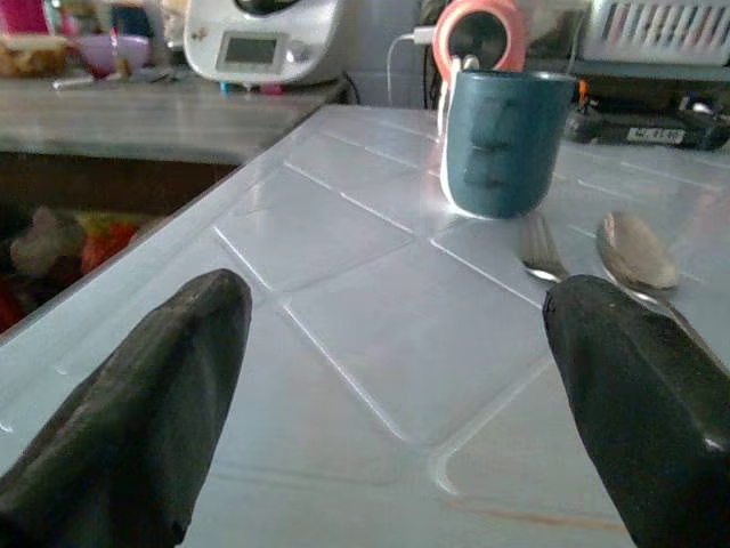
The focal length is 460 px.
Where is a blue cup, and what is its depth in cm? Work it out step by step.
Location: (505, 125)
Endpoints: (446, 135), (557, 150)
Size in pixels = √((557 − 446)² + (150 − 135)²) = 112 px
Real size ≈ 7.5 cm
Distance = focal length × real size / size in pixels = 460 × 7.5 / 112 = 30.8 cm
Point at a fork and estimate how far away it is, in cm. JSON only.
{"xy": [538, 251], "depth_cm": 27.5}
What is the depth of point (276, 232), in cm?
28.6
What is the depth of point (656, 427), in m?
0.065
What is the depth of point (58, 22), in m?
1.034
